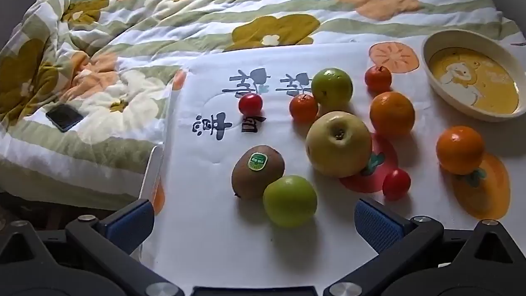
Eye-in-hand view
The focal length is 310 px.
The big yellow-green apple seen at (339, 144) measures 2.8 in across.
Measured across, the small green fruit seen at (289, 201) comes to 2.0 in.
Comparing the empty duck-print bowl seen at (518, 87) with the table seen at (218, 259), the object at greater depth is the empty duck-print bowl.
